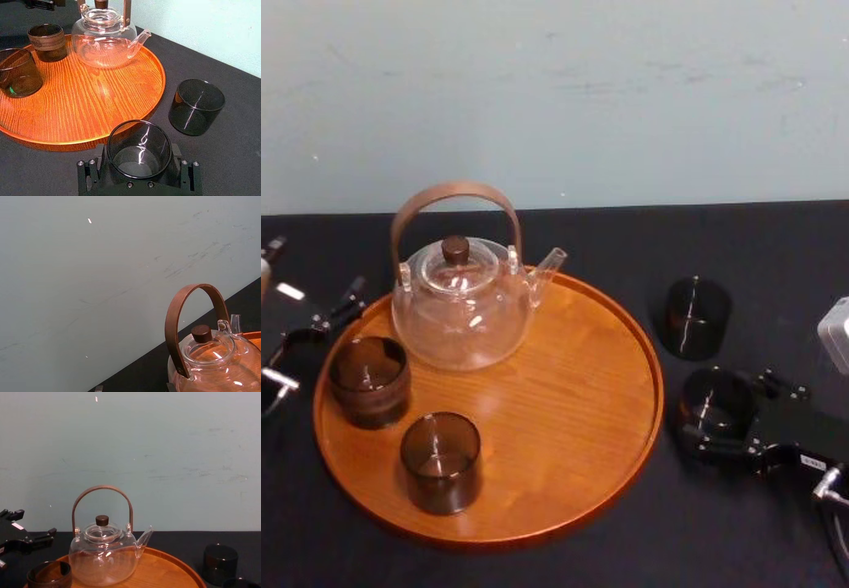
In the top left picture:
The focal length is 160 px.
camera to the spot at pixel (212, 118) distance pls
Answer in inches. Approximately 8.5 inches.
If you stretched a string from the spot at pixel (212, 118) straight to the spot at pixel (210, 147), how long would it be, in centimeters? Straight line: 4.5 centimeters.
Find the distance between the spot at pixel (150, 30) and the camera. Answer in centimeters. I'd estimate 52.2 centimeters.
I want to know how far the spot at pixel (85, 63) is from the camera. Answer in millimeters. 340 millimeters from the camera.
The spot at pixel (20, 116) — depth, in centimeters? The spot at pixel (20, 116) sits about 24.7 centimeters away.
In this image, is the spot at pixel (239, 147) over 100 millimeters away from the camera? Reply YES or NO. YES
